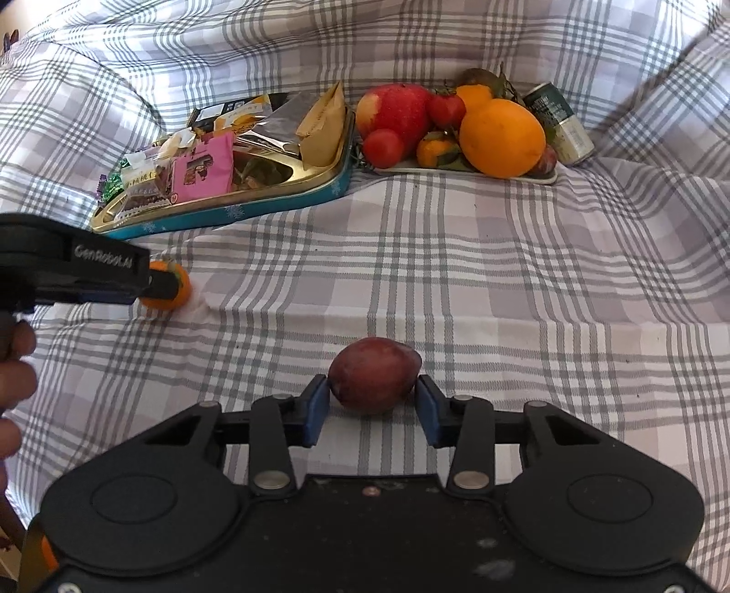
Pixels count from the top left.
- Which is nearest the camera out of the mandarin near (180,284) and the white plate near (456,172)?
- The mandarin is closer to the camera.
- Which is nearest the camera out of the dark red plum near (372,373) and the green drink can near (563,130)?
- The dark red plum is closer to the camera.
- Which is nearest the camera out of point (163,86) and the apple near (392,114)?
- The apple near (392,114) is closer to the camera.
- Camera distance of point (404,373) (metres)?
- 0.13 metres.
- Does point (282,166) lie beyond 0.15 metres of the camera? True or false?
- true
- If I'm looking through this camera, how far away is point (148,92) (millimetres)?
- Looks like 343 millimetres.
